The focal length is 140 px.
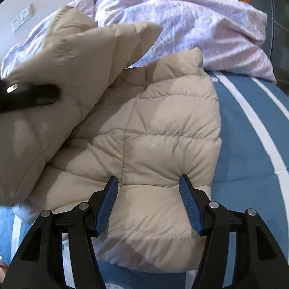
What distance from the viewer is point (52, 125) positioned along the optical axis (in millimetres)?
85

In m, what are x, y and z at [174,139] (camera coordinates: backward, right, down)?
(-0.110, 0.024, -0.004)

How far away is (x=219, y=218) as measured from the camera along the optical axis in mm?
58

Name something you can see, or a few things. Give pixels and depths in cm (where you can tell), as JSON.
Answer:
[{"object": "blue striped bed", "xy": [260, 155], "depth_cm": 13.4}, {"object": "lilac duvet", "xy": [205, 29]}, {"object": "puffer jacket", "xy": [162, 138]}]

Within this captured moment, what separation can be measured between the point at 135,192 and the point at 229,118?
7.16 inches

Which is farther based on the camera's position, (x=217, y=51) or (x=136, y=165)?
(x=217, y=51)

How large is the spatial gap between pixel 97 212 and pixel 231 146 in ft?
0.55

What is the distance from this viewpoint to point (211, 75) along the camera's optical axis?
0.971ft

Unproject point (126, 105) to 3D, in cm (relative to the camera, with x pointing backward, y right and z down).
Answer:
(-13.5, -1.8, -3.9)

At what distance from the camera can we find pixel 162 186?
0.12 m

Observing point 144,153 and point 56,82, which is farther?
point 144,153

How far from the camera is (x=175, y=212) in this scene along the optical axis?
8.9 cm

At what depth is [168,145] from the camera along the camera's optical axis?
0.11m

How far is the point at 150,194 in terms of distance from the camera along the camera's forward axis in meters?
0.11

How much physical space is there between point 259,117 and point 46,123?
0.972 feet

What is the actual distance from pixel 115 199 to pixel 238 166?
139mm

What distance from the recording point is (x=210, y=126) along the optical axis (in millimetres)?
107

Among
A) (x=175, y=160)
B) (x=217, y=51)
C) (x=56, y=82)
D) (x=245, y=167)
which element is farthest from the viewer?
(x=217, y=51)
